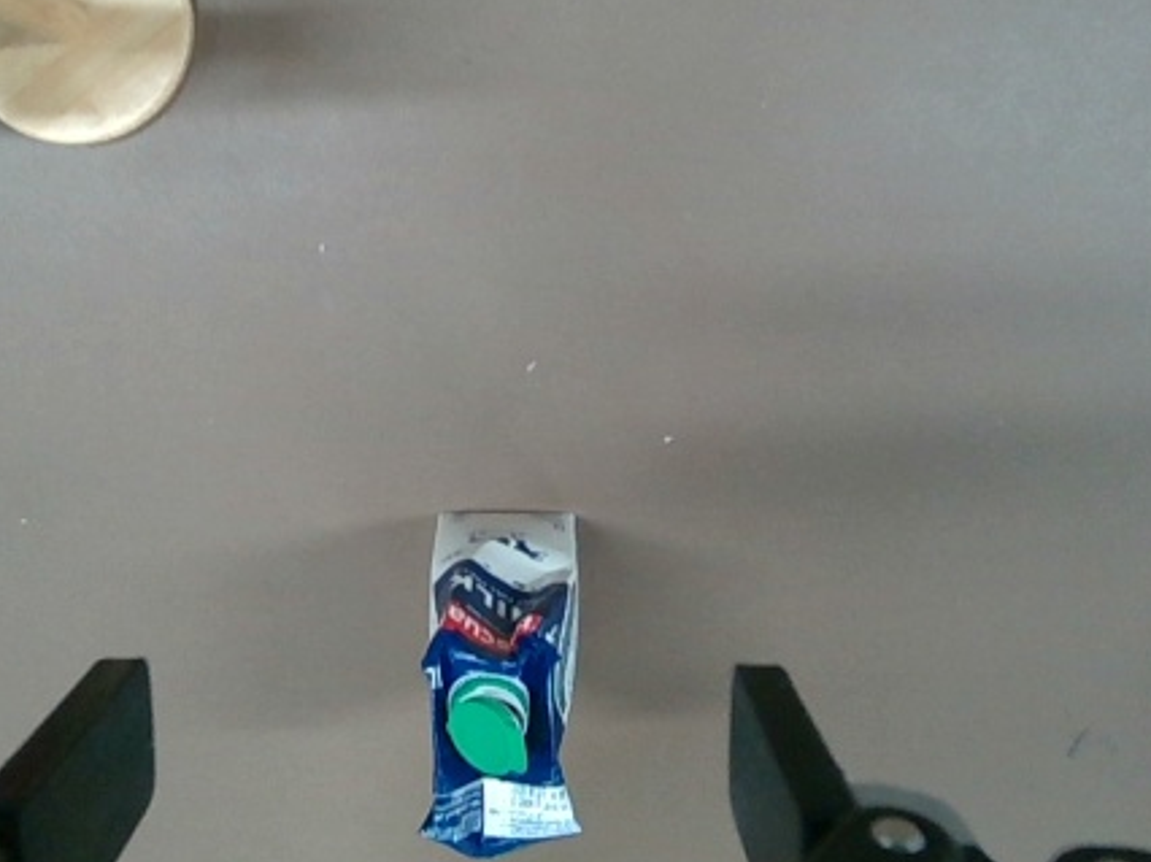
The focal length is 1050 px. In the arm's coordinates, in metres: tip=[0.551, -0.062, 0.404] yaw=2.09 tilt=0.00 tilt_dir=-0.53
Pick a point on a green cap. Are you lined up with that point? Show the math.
Green cap: pixel (487, 703)
Where the gripper would land: (488, 383)
Error right in the image ≈ 0.000 m
Error up in the image ≈ -0.095 m
Image right, in the arm's axes = (cos(yaw), sin(yaw)) = (cos(2.09), sin(2.09)) = (-0.496, 0.868)
Image up, in the arm's axes = (-sin(yaw), cos(yaw)) = (-0.868, -0.496)
Move = error right × image right + error up × image up = 0.000 × (-0.496, 0.868) + (-0.095) × (-0.868, -0.496) = (0.082, 0.047) m
Goal = tip + move = (0.551, -0.062) + (0.082, 0.047) = (0.633, -0.015) m
Length of the move = √(0.082² + 0.047²) = 0.095 m
Lined up (within 0.02 m)? 0.095 ≥ 0.02, so no
